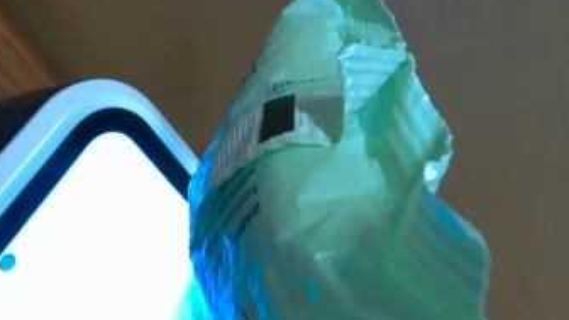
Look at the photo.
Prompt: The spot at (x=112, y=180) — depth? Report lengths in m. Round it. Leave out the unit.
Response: 0.15

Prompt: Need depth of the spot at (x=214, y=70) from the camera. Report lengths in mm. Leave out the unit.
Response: 232

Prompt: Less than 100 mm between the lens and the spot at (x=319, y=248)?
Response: yes

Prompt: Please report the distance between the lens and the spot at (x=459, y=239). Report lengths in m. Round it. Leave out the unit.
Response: 0.07

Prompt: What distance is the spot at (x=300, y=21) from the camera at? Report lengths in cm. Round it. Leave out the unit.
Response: 9

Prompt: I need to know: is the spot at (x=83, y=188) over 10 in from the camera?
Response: no

